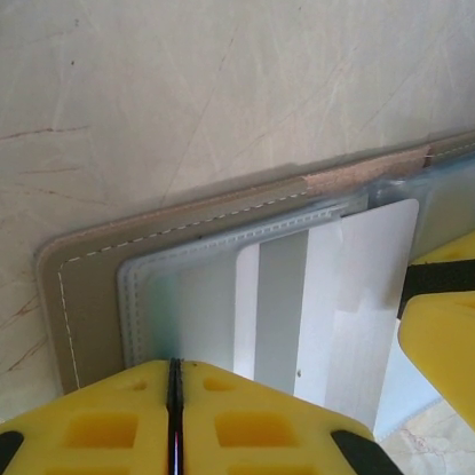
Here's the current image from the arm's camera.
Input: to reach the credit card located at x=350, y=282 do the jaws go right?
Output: Yes
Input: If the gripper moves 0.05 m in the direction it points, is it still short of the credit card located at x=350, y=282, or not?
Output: No
